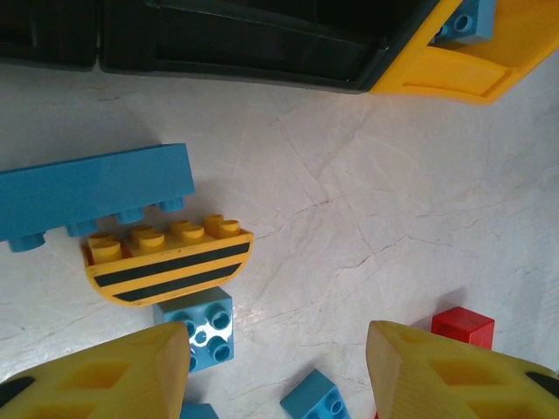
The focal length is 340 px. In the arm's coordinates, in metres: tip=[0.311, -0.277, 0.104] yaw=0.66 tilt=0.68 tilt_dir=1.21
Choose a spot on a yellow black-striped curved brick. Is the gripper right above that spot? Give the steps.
Yellow black-striped curved brick: pixel (165, 263)
Spot straight below the gripper: (201, 287)
Error right in the picture: about -0.014 m
Error up in the picture: about 0.012 m
Picture right, in the arm's axes = (cos(yaw), sin(yaw)) = (cos(0.66), sin(0.66)) = (0.790, 0.613)
Picture up, in the arm's axes = (-sin(yaw), cos(yaw)) = (-0.613, 0.790)
Move = error right * picture right + error up * picture up = -0.014 * (0.790, 0.613) + 0.012 * (-0.613, 0.790) = (-0.018, 0.001) m
Goal = tip + move = (0.311, -0.277) + (-0.018, 0.001) = (0.293, -0.276) m
Distance to move = sqrt((-0.018)^2 + 0.001^2) = 0.018 m
Lined up (within 0.02 m)? 0.018 < 0.02, so yes
